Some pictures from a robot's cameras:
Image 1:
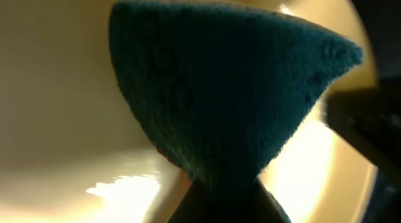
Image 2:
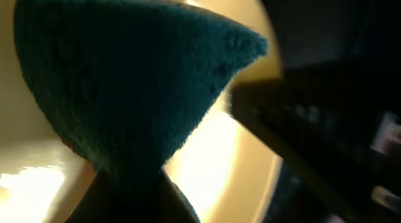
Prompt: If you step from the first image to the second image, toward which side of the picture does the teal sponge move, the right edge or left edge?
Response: left edge

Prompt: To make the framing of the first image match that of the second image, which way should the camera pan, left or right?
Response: right

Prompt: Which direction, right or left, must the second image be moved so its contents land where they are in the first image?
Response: right

